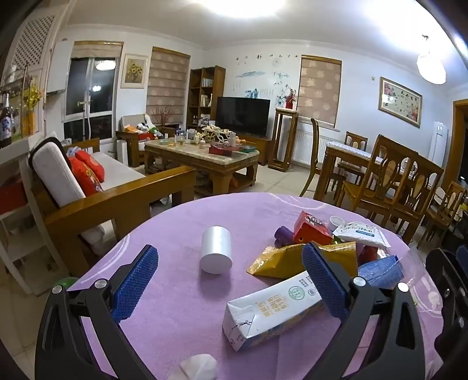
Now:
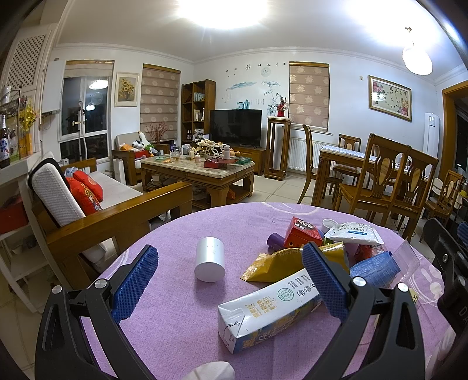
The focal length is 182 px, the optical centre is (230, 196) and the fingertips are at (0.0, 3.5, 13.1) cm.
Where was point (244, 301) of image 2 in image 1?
[255, 298]
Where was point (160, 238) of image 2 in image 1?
[162, 224]
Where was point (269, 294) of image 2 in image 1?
[280, 292]
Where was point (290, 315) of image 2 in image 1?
[300, 315]
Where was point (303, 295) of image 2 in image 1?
[314, 295]
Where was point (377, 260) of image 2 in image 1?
[383, 263]
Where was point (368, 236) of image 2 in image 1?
[376, 238]
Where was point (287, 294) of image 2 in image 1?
[298, 292]
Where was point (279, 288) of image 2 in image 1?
[290, 286]
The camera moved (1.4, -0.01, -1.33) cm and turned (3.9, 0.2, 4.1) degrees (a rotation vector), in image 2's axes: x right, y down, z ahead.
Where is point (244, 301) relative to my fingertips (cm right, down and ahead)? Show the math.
Match in image 1: (255, 298)
Lens distortion: too large to triangulate
Depth ≈ 14.2 cm
Right of the camera ≈ 1.3 cm
Down from the camera ≈ 9.3 cm
Offset = (right, down, depth) − fingertips = (1.3, 9.3, 14.2) − (0.0, 3.5, 13.1) = (1.3, 5.8, 1.1) cm
Between the fingers? no
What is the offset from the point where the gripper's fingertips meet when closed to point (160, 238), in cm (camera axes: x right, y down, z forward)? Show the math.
Match in image 1: (162, 224)
Lens distortion: small
Without the rotation = (162, 224) rotated by (-3.9, -0.2, -4.1) degrees = (163, 242)
Shift in y = 242 − 238 = 4 px, too small to triangulate
Depth ≈ 30.5 cm
Right of the camera ≈ -12.6 cm
Down from the camera ≈ 7.6 cm
Offset = (right, down, depth) − fingertips = (-12.6, 7.6, 30.5) − (0.0, 3.5, 13.1) = (-12.6, 4.1, 17.4) cm
Between the fingers? no
